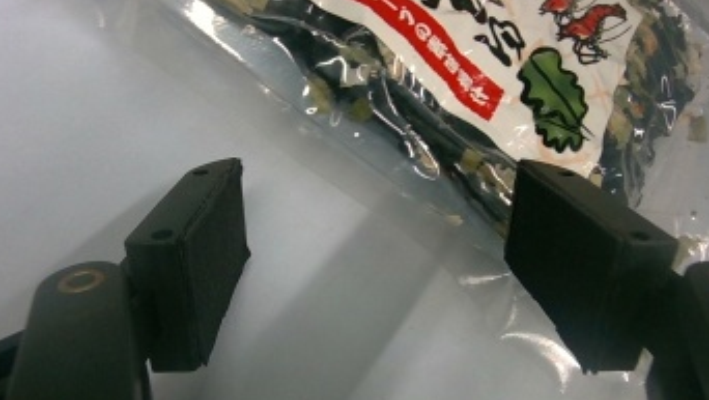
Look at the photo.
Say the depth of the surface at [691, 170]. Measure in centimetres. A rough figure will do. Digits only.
16
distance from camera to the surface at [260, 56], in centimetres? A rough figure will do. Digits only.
11
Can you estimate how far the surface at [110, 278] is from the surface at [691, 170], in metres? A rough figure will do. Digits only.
0.18
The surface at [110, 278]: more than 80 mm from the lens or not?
nope
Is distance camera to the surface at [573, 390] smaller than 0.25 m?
yep
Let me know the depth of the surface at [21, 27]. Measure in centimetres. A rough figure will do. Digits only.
10
